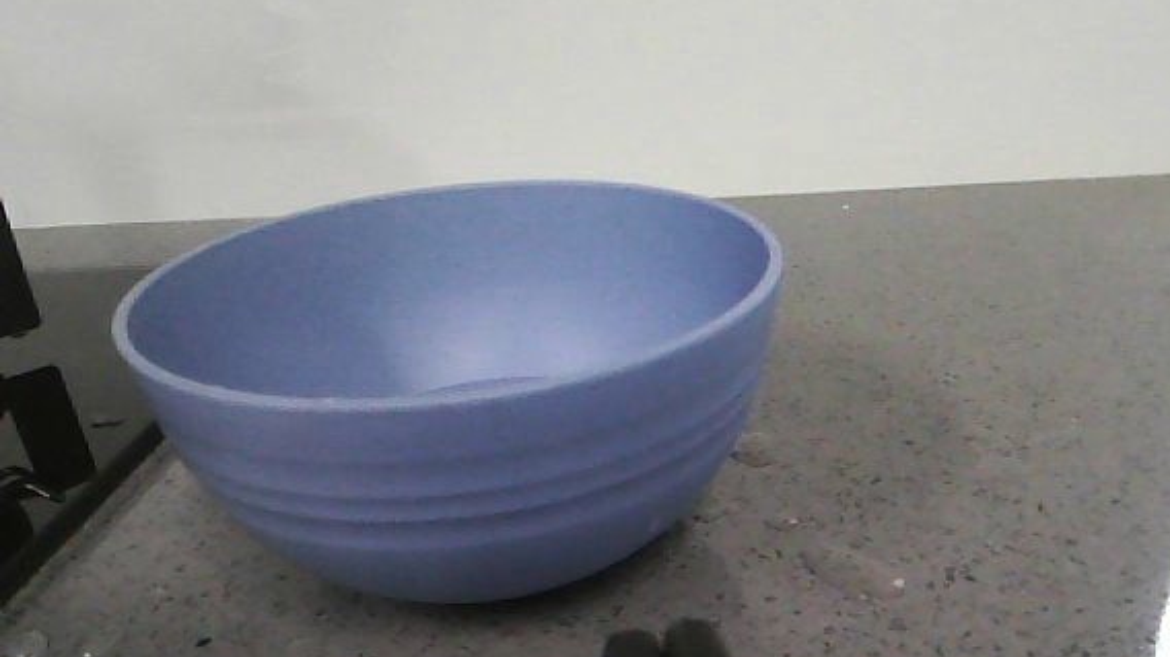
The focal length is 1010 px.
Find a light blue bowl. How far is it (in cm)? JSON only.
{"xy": [456, 375], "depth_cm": 31.2}
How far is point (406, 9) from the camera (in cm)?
51.6
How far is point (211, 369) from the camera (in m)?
0.248
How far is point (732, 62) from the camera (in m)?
0.538
